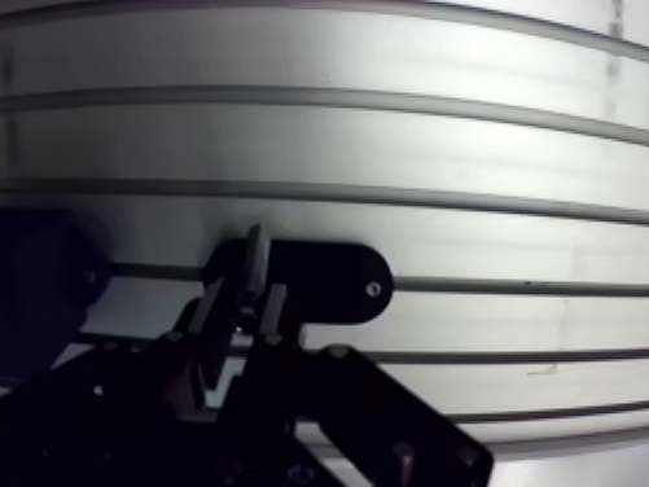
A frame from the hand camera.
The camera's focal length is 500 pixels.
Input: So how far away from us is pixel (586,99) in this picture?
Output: Roughly 24.1 cm.
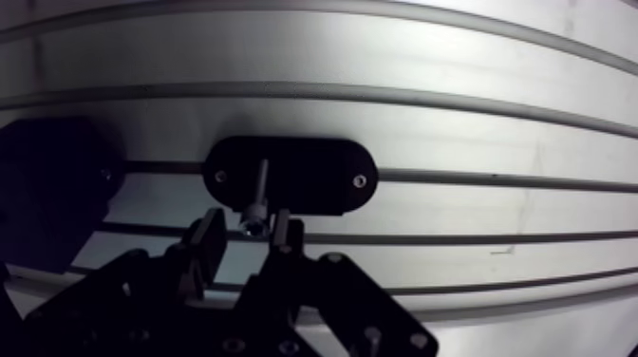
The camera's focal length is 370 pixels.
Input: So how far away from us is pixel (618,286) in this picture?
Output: Roughly 29.1 cm.
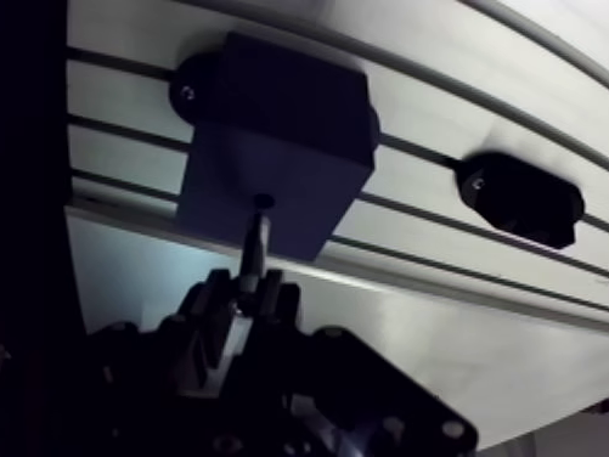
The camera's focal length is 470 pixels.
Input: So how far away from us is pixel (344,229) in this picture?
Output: Roughly 33.2 cm.
